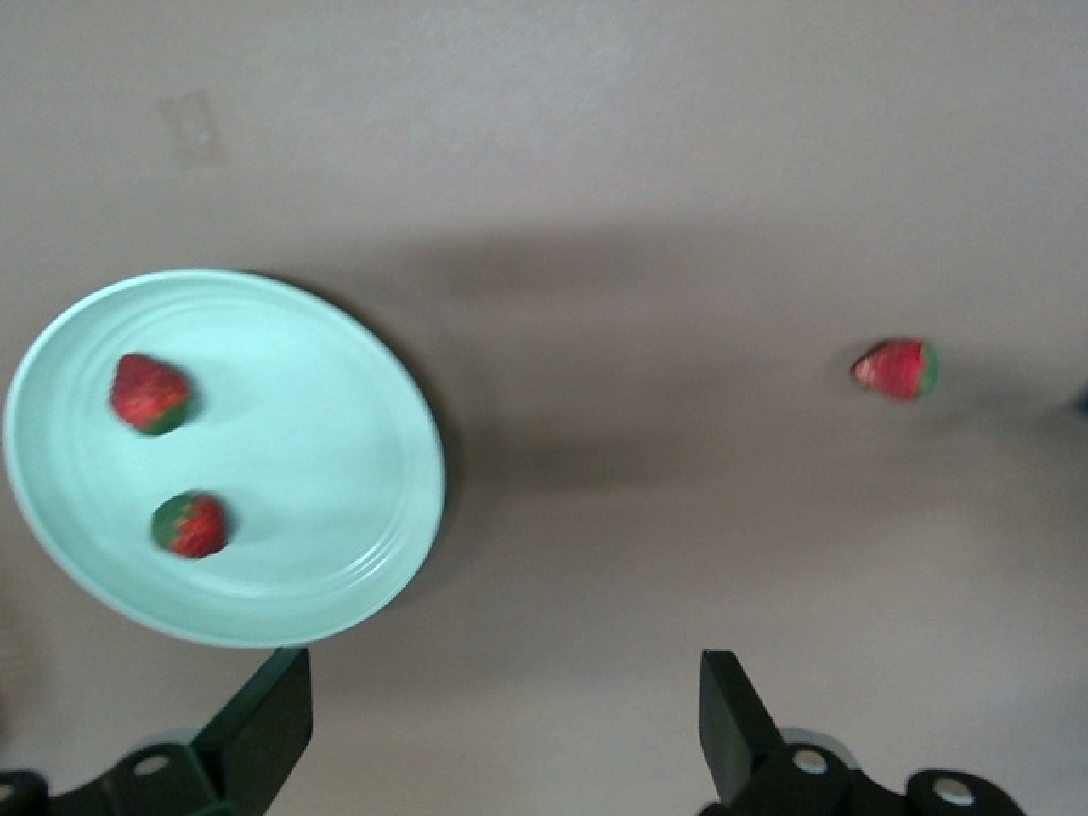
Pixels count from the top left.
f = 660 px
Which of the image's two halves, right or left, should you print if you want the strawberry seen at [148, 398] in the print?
Left
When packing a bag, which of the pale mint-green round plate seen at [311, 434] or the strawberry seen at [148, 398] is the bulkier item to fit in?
The pale mint-green round plate
